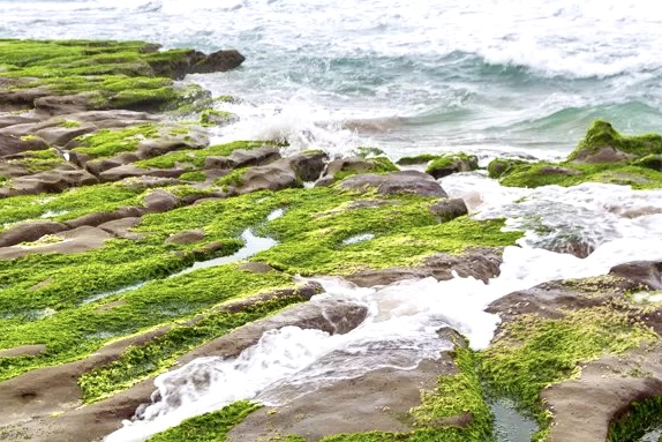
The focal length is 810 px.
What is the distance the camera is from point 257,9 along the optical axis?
7141cm

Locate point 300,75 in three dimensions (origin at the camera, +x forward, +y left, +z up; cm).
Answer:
(3446, 136, 602)

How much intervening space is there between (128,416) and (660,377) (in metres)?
4.69

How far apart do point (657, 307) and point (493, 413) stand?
9.24 feet

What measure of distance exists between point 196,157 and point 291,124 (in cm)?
450

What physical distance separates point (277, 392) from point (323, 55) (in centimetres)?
3384

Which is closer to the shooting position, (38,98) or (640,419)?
(640,419)

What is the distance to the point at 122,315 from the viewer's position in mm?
8806

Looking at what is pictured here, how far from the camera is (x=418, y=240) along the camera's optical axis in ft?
37.8

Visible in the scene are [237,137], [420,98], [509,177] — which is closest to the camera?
[509,177]

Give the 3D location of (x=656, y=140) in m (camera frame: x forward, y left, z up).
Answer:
(18.41, -6.89, 1.68)

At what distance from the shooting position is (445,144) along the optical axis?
21.4m

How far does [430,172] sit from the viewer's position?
1659cm

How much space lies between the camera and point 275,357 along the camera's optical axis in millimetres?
7880

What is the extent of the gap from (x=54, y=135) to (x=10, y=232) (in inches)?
326

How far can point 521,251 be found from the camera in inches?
443

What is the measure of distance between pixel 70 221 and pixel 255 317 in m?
4.99

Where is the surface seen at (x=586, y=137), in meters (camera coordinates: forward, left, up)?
(17.94, -5.30, 1.71)

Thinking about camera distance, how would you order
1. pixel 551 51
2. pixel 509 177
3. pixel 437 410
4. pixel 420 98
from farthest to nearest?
pixel 551 51 → pixel 420 98 → pixel 509 177 → pixel 437 410

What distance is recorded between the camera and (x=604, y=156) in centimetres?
1689

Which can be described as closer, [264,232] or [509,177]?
[264,232]

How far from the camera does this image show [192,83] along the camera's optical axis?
30797 millimetres

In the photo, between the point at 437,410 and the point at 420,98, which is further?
the point at 420,98
